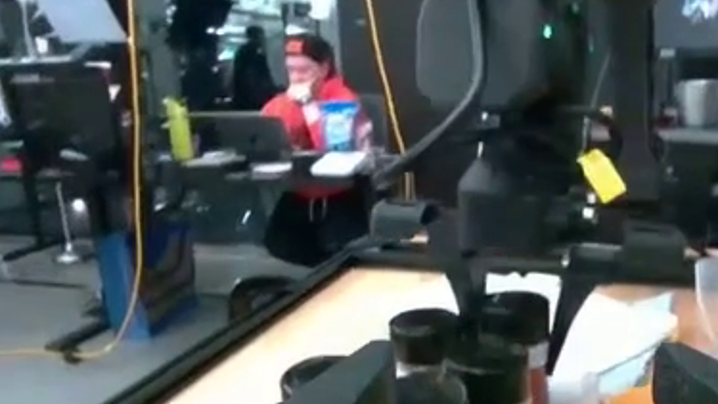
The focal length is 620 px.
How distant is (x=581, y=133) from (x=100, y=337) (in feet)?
9.645

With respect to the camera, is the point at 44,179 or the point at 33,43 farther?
the point at 33,43

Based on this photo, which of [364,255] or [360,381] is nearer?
[360,381]

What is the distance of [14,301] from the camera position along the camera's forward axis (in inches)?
137.13

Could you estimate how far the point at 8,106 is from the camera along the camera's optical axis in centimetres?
253.8

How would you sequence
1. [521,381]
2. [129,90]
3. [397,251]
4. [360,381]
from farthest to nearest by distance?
[129,90]
[397,251]
[521,381]
[360,381]

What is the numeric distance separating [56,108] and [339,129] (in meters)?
1.018

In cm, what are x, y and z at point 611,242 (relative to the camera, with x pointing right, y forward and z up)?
(14.4, 33.6, -2.2)

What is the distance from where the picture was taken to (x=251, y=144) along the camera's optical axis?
8.538ft

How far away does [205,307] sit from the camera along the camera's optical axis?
3142mm

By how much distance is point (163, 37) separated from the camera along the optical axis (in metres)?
3.839

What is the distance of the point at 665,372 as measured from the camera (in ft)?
0.298

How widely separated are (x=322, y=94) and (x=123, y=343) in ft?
4.530

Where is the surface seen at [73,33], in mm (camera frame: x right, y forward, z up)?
(-1355, 3309, 801)

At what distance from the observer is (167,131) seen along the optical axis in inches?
108.49

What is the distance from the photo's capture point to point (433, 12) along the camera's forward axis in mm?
292

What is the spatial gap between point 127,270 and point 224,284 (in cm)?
72.9

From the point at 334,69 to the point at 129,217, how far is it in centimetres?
106.7

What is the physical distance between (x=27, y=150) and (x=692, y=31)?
7.641 feet

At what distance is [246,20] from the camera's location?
3731mm

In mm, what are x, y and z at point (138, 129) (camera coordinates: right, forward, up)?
(-770, 2380, 251)

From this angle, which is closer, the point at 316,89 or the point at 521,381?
the point at 521,381

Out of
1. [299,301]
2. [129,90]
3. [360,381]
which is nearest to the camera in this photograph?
[360,381]
